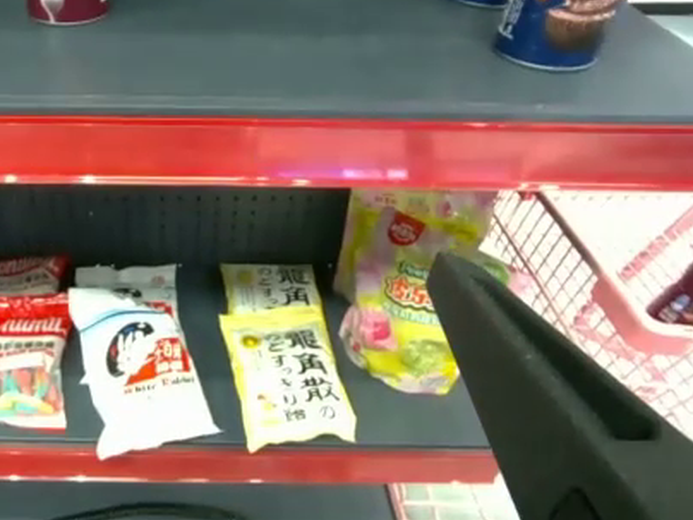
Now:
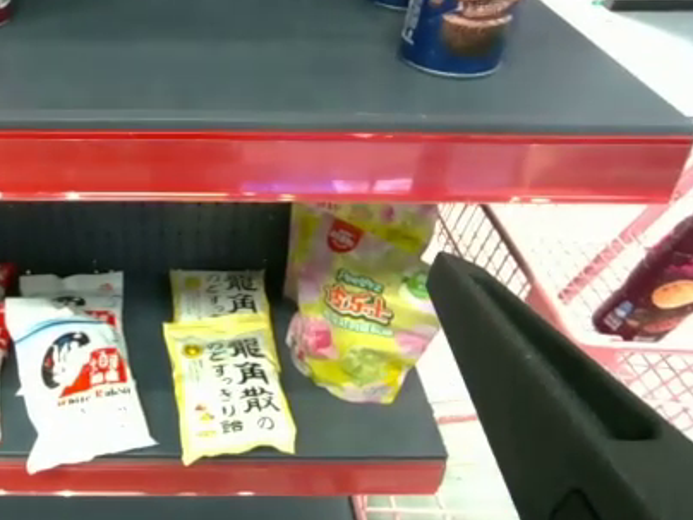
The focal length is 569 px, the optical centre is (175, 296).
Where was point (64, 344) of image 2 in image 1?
[129, 333]
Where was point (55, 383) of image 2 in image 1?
[120, 372]
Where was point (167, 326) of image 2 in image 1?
[223, 318]
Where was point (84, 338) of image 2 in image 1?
[148, 328]
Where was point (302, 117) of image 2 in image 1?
[419, 107]
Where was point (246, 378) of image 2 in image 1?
[305, 368]
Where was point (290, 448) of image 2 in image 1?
[351, 437]
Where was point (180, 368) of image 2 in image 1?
[240, 358]
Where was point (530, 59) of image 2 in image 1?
[623, 54]
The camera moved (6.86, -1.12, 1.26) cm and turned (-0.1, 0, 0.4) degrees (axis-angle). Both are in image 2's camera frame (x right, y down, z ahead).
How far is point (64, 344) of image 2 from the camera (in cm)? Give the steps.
Same point in image 1: (129, 333)
Lens distortion: small
With the camera's turn undone = (129, 333) rotated by (0.1, 0, -0.4) degrees = (129, 332)
Parallax in x = 129 - 64 = 65 px
Pixels from centre = 129 - 175 = -46 px
Depth = (focal length * move right - pixels from centre * move ahead) / parallax = (569 * 6.86 - (-46) * 1.26) / 65 = (3903.34 - (-57.96)) / 65 = 3961.3 / 65 = 60.9 cm
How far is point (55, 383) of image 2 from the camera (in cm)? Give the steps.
Same point in image 1: (120, 372)
Lens distortion: small
With the camera's turn undone = (120, 372) rotated by (0.1, 0, -0.4) degrees = (121, 371)
Parallax in x = 121 - 55 = 66 px
Pixels from centre = 121 - 175 = -54 px
Depth = (focal length * move right - pixels from centre * move ahead) / parallax = (569 * 6.86 - (-54) * 1.26) / 66 = (3903.34 - (-68.04)) / 66 = 3971.38 / 66 = 60.2 cm
